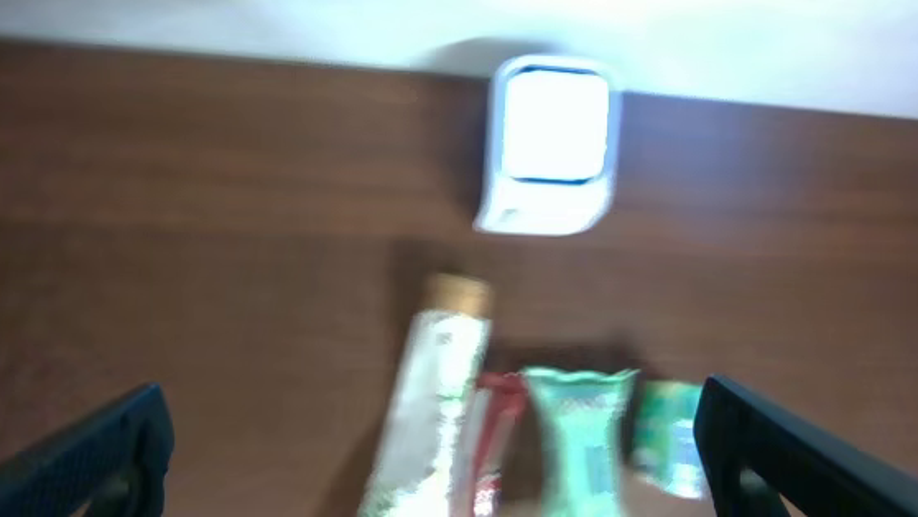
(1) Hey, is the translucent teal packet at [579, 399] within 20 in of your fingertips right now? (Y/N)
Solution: Y
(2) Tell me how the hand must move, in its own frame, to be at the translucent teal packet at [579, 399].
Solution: right 4.0 in, then down 8.1 in, then forward 8.4 in
